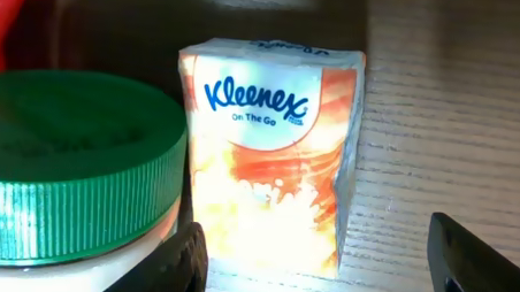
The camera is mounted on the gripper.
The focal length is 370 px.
1. If the small orange-and-white Kleenex tissue pack at <272, 156> were nudged slightly to the right from the camera's view, would the small orange-and-white Kleenex tissue pack at <272, 156> and the green-lidded jar at <53, 179> end up closer together or further apart?
Further apart.
2. Would the green-lidded jar at <53, 179> survive a crop that discards the left half of the image?
No.
